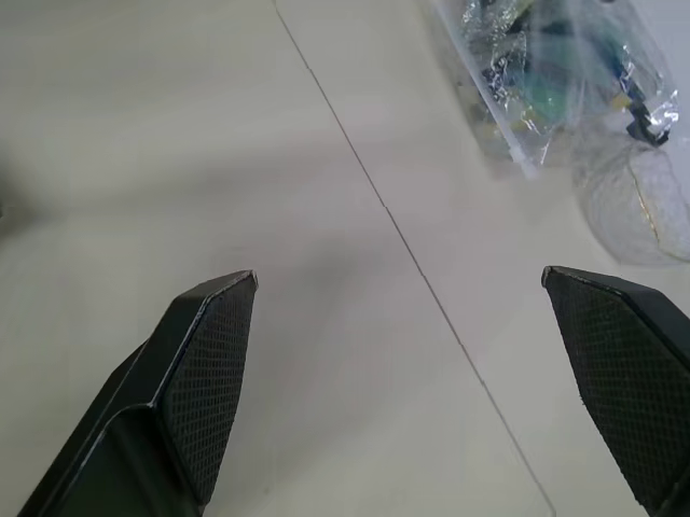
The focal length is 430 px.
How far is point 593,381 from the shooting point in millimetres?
82

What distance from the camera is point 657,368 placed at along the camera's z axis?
0.064 meters

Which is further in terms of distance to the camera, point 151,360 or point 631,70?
point 631,70

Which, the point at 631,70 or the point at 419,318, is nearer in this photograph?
the point at 419,318

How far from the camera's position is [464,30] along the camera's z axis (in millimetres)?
342

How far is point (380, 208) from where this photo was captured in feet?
0.916

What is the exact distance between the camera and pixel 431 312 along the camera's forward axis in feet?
0.887

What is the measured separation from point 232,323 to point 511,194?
1.090 ft

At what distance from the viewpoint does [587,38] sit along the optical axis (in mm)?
414

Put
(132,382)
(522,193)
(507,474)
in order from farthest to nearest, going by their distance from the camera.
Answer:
(522,193) → (507,474) → (132,382)

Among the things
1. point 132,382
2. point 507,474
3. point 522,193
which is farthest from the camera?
point 522,193

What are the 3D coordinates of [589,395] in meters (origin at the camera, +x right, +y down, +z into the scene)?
(0.049, 0.027, 0.083)

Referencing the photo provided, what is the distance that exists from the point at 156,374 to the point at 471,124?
1.087 feet

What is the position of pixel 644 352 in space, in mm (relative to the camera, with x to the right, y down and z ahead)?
(48, 15, 67)

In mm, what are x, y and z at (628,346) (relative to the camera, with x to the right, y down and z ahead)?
(48, 15, 70)

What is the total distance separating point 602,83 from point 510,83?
0.150 metres

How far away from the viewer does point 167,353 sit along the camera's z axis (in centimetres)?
6.3

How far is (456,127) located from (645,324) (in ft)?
1.052

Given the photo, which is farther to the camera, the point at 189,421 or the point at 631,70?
the point at 631,70

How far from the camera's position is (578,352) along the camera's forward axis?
0.087 meters

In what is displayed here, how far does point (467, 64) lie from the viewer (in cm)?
33.8

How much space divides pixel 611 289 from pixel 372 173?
0.730 ft

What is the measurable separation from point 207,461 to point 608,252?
457 mm
